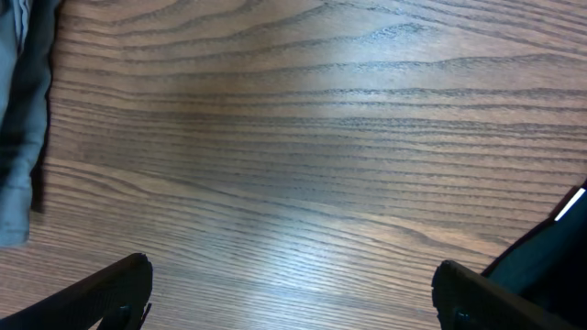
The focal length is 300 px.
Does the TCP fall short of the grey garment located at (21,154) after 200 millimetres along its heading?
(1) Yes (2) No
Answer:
(2)
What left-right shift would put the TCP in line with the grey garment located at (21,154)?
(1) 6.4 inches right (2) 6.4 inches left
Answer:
(2)
